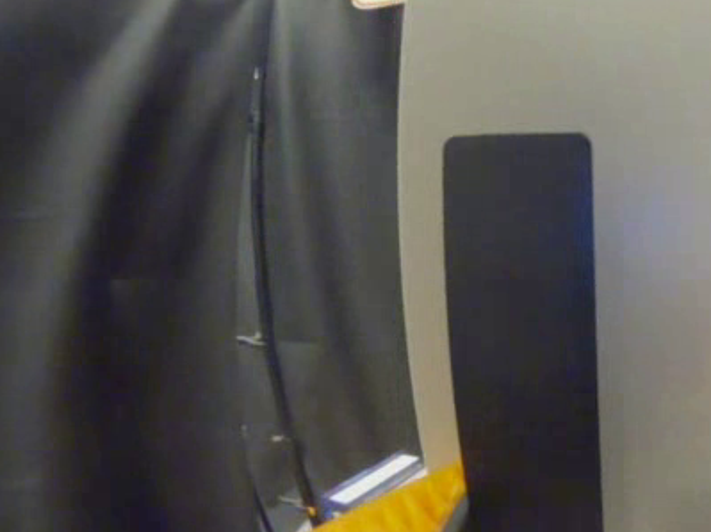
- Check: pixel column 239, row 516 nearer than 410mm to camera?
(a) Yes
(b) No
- (b) No
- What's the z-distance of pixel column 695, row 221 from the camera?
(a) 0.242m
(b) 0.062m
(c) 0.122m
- (c) 0.122m
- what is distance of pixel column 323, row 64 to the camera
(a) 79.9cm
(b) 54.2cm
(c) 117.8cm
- (a) 79.9cm
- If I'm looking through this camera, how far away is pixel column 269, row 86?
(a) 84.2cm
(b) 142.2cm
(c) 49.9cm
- (a) 84.2cm
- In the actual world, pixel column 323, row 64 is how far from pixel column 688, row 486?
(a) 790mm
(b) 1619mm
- (a) 790mm
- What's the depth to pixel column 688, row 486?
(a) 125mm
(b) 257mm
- (a) 125mm
